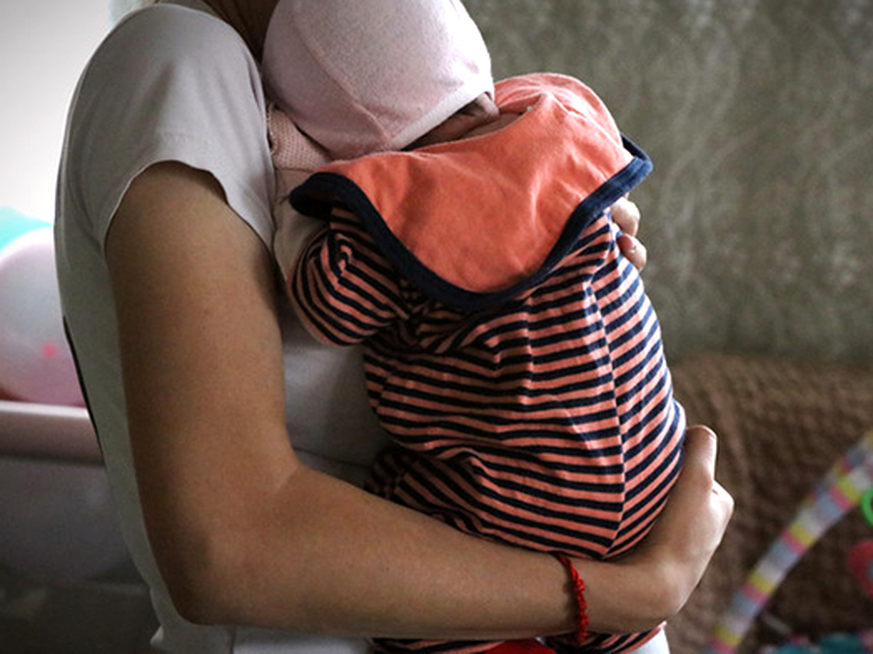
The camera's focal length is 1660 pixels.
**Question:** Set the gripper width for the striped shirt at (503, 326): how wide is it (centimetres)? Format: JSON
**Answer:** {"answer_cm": 19.9}

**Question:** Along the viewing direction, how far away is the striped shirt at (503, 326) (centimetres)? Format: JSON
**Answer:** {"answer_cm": 112.6}

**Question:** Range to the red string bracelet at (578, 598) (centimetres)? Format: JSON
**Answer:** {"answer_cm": 114.3}

